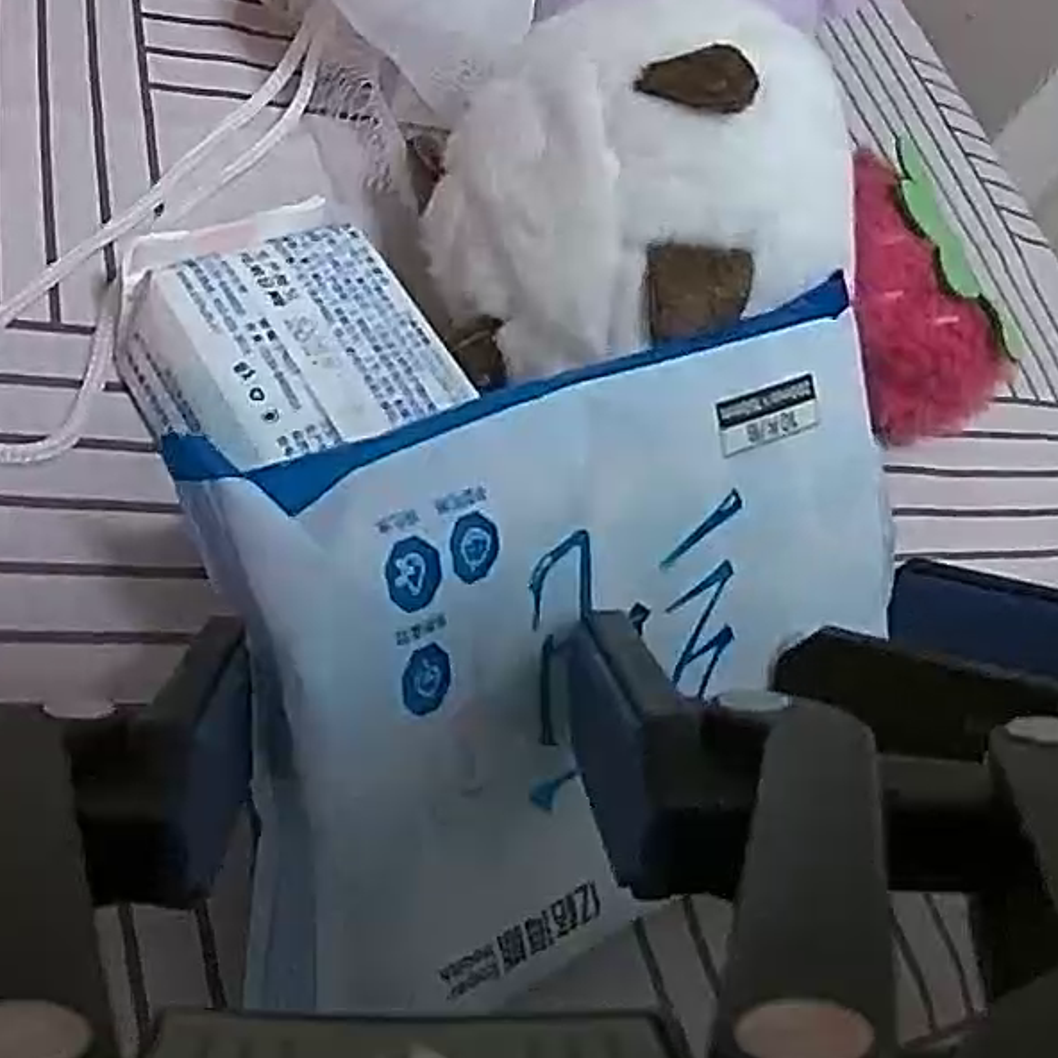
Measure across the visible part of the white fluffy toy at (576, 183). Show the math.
Physical size: about 7.3 cm
Edge pixels: (424, 227), (842, 109)
Size in the image = sqrt((842 - 424)^2 + (227 - 109)^2) = 434 px
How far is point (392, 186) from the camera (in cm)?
26.0
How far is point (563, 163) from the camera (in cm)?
20.1
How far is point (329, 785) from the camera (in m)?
0.137
